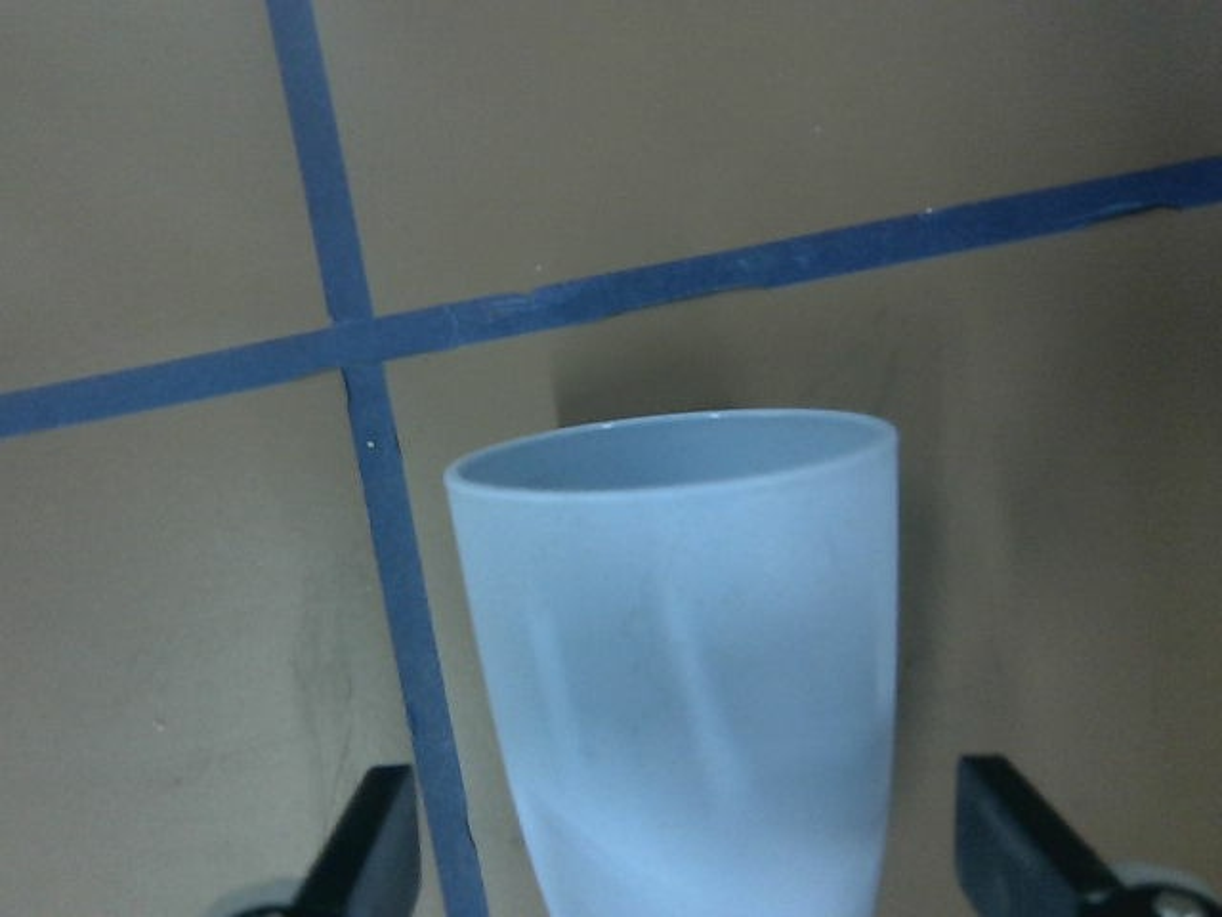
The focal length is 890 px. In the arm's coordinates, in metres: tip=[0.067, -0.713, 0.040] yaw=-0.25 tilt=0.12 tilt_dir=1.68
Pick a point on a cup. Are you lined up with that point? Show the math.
Cup: pixel (680, 574)
Going straight down, the gripper lands at: (680, 778)
Error right in the picture ~ 0.001 m
Error up in the picture ~ 0.040 m
Picture right, in the arm's axes = (cos(yaw), sin(yaw)) = (cos(-0.25), sin(-0.25)) = (0.969, -0.247)
Picture up, in the arm's axes = (-sin(yaw), cos(yaw)) = (0.247, 0.969)
Move = error right * picture right + error up * picture up = 0.001 * (0.969, -0.247) + 0.040 * (0.247, 0.969) = (0.011, 0.039) m
New position = tip + move = (0.067, -0.713) + (0.011, 0.039) = (0.078, -0.674) m
Distance to move = sqrt(0.011**2 + 0.039**2) = 0.041 m
Lined up (within 0.02 m)? 0.041 >= 0.02, so no
